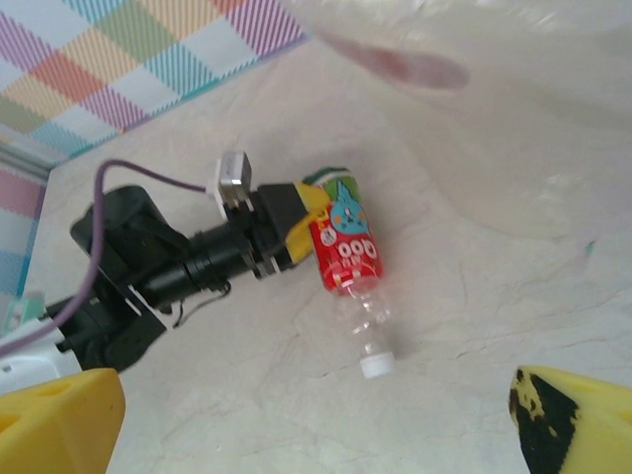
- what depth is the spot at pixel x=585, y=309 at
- around 325 millimetres
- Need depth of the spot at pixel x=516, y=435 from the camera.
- around 320 millimetres
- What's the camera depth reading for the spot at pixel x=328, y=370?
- around 413 millimetres
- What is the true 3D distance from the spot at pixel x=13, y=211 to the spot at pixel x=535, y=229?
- around 974 millimetres
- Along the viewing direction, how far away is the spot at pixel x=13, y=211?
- around 831 millimetres
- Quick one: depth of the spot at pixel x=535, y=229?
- around 342 millimetres
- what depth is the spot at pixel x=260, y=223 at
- around 362 millimetres
